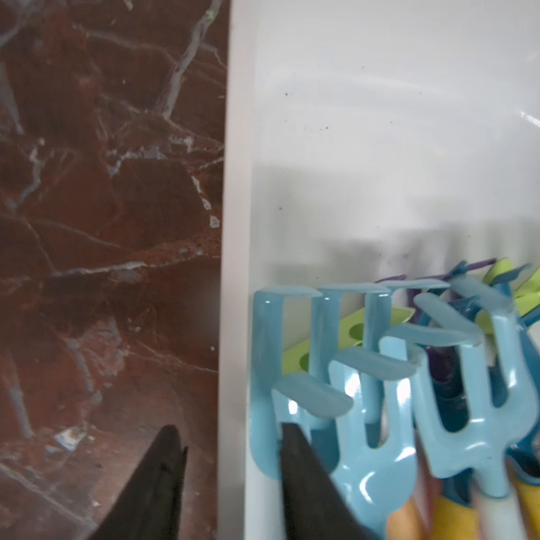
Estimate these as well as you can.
<question>How far forward until the jaws are level with the yellow handle located at x=455, y=520?</question>
<answer>18 mm.</answer>
<question>The yellow handle located at x=455, y=520 — how much sideways and how much up or down to line up?</question>
<answer>Right 111 mm, down 84 mm.</answer>
